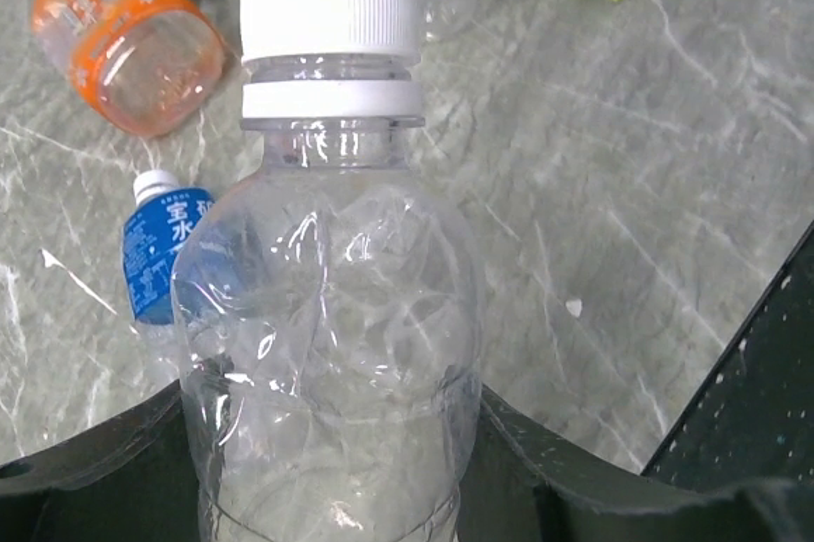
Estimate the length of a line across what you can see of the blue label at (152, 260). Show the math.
Actual size ≈ 8.1 cm
Edge pixels: (134, 315), (177, 190)
Apparent size = √((177 - 134)² + (315 - 190)²) = 132 px
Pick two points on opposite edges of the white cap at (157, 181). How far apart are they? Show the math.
Actual size ≈ 2.7 cm
Edge pixels: (134, 192), (173, 175)
Apparent size = √((173 - 134)² + (192 - 175)²) = 43 px
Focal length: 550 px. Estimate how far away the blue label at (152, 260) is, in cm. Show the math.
Depth = focal length × actual size / apparent size = 550 × 8.1 / 132 = 33.8 cm
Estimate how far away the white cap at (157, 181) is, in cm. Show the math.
Depth = focal length × actual size / apparent size = 550 × 2.7 / 43 = 34.5 cm
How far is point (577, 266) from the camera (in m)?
0.306
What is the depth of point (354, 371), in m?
0.085
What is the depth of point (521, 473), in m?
0.077
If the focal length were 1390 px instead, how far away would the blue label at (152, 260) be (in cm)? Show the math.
Depth = focal length × actual size / apparent size = 1390 × 8.1 / 132 = 85.3 cm
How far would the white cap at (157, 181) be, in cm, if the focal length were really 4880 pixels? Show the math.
Depth = focal length × actual size / apparent size = 4880 × 2.7 / 43 = 306.4 cm
